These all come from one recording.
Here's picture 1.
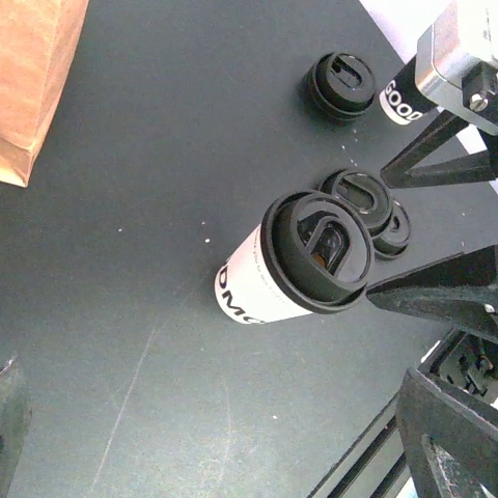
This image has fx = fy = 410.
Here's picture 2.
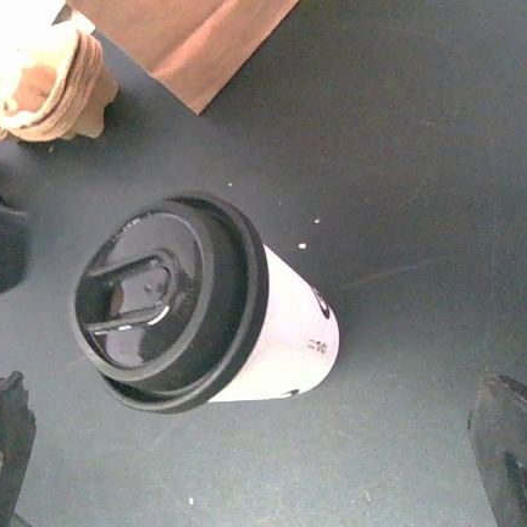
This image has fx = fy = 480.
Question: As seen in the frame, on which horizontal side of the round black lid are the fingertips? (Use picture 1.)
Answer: left

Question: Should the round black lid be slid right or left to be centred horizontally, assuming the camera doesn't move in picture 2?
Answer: right

